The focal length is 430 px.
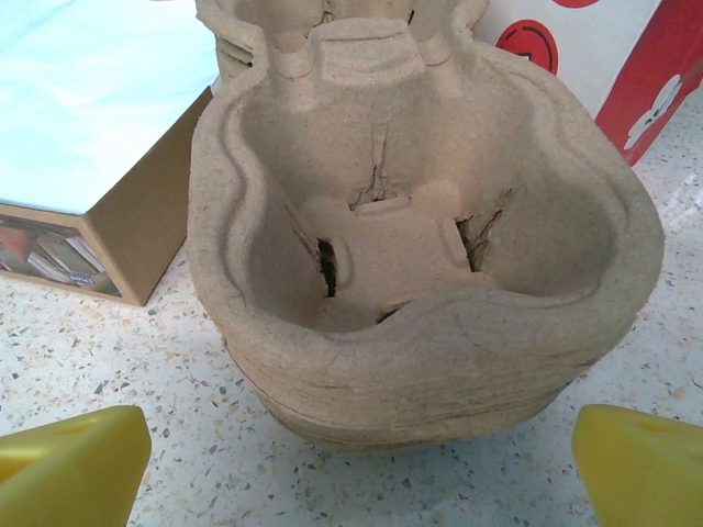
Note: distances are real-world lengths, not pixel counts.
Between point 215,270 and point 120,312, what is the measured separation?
0.127 meters

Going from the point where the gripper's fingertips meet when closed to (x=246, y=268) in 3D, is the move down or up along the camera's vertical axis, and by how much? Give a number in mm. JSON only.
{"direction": "up", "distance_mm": 34}

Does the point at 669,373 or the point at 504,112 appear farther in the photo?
the point at 669,373

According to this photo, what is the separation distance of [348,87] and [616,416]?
112 mm

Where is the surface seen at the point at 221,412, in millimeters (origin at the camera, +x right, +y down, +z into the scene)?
(-50, 55, 164)

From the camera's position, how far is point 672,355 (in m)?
0.187

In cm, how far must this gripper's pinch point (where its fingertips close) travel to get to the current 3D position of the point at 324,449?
7.1

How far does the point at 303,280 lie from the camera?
12.2 centimetres

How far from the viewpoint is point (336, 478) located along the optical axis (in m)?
0.151

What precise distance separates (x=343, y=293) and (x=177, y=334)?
0.291 feet

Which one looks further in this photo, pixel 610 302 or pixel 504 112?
pixel 504 112

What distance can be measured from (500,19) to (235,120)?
13.5 centimetres

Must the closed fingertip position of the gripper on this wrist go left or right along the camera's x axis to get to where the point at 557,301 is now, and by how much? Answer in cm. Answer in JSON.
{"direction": "right", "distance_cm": 4.1}

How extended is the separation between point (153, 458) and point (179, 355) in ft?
0.133

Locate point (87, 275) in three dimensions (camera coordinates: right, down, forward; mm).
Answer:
(-109, 3, 174)

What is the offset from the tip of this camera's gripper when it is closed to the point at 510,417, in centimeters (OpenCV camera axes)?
(3.6, 0.1, 0.9)

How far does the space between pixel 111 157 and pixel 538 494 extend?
9.04 inches

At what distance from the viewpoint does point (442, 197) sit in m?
0.153

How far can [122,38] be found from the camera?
0.267 meters

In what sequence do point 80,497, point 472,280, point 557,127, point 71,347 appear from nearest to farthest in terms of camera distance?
point 80,497 < point 557,127 < point 472,280 < point 71,347

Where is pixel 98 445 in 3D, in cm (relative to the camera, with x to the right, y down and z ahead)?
(-4.6, 3.2, 7.7)

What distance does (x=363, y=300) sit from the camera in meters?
0.134

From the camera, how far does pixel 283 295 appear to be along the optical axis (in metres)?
0.109

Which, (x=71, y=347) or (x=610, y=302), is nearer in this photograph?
(x=610, y=302)

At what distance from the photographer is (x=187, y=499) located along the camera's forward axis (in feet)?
0.476

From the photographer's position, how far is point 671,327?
7.70 inches

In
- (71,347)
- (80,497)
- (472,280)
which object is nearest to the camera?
(80,497)
